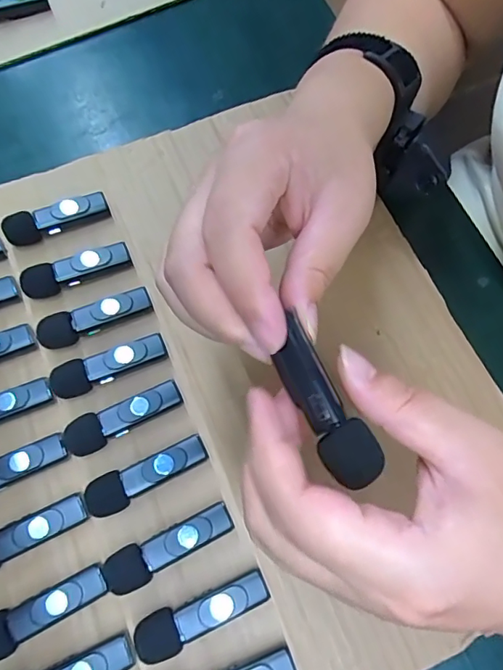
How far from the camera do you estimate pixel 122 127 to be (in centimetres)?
34.5

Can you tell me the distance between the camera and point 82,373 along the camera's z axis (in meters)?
0.271

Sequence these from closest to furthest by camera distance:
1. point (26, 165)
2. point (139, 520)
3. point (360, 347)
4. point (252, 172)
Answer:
point (252, 172), point (139, 520), point (360, 347), point (26, 165)

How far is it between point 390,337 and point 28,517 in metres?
0.219

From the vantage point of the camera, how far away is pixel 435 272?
1.028 ft

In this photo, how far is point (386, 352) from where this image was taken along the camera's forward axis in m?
0.292

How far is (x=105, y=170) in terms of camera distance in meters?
0.331

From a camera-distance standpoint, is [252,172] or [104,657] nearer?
[252,172]

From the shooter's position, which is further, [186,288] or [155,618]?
[155,618]

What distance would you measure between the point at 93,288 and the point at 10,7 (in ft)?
0.799

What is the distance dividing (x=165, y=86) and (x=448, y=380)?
287 millimetres

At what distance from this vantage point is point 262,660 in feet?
0.748

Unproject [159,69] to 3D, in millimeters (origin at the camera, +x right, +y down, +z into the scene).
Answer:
(-70, -201, 367)

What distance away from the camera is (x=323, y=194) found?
190mm

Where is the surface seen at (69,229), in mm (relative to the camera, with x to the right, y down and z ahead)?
(-116, -67, 310)

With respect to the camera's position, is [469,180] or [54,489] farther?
[469,180]

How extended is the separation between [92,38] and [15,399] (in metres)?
0.286

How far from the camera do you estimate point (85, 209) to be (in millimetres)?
305

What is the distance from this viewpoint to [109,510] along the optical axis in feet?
0.816

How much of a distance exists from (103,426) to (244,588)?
0.353 feet

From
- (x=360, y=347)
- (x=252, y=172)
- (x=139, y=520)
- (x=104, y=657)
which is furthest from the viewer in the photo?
(x=360, y=347)

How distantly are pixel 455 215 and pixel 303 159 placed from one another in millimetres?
179

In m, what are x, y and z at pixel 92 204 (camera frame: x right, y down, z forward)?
(-0.100, -0.083, 0.307)
